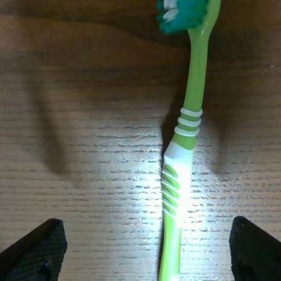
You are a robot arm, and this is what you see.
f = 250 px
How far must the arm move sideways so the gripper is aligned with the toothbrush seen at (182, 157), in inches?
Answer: 0.7 in to the right
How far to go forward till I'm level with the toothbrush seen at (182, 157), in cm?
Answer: 1.6 cm
